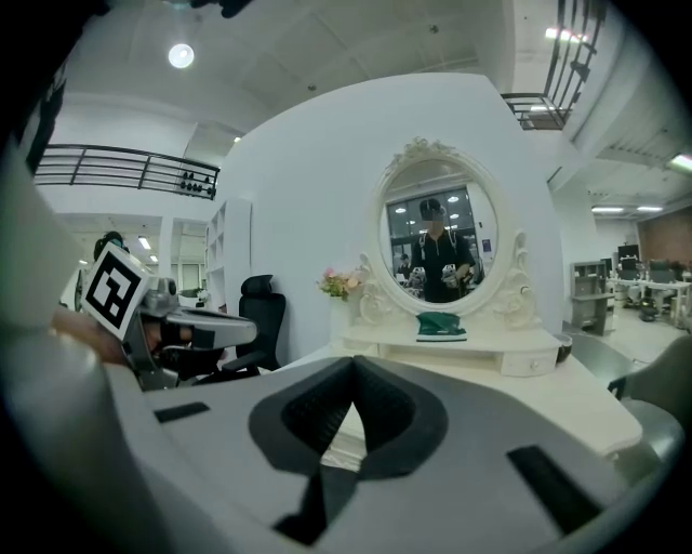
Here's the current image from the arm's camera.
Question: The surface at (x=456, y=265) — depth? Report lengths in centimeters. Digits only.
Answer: 53.9

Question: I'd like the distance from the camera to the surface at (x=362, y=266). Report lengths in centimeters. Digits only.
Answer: 69.8

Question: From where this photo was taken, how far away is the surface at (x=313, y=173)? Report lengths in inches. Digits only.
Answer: 36.0

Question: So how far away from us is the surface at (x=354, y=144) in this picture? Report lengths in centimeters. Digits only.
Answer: 73.5

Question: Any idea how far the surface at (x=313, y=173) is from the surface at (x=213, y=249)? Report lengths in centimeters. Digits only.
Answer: 155.2

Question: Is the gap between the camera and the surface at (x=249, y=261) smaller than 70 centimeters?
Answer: no

